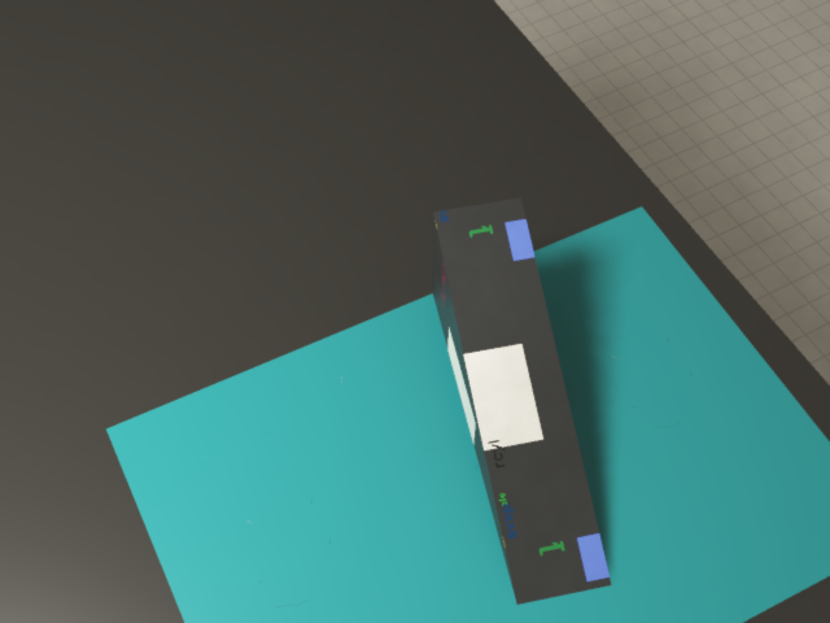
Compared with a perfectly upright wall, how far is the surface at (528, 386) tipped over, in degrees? About 70°
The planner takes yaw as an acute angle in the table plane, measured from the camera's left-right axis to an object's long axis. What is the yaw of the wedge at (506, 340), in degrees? About 78°
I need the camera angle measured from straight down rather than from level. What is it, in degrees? About 35°
